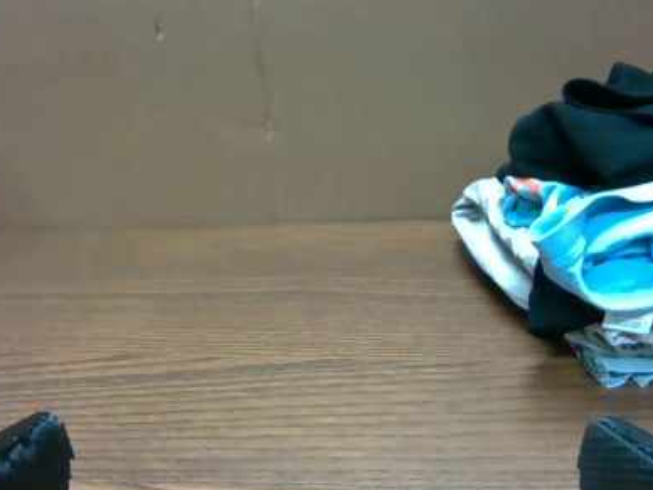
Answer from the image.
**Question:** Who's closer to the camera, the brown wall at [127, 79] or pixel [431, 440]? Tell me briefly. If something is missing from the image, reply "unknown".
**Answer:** Going with pixel [431, 440].

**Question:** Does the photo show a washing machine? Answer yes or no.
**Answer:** No.

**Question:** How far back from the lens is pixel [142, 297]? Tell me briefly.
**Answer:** 51.6cm.

